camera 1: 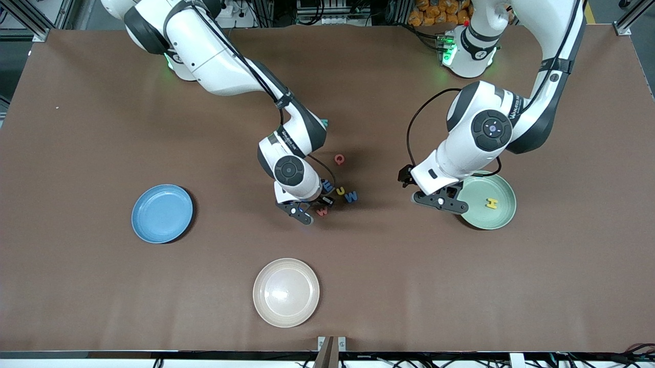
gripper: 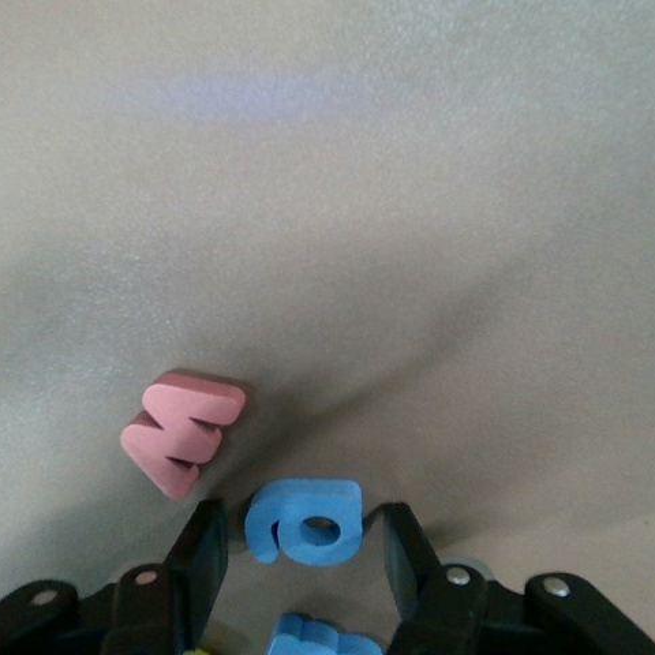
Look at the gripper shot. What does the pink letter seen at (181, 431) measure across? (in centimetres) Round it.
2 centimeters
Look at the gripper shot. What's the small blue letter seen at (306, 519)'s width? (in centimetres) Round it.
3 centimeters
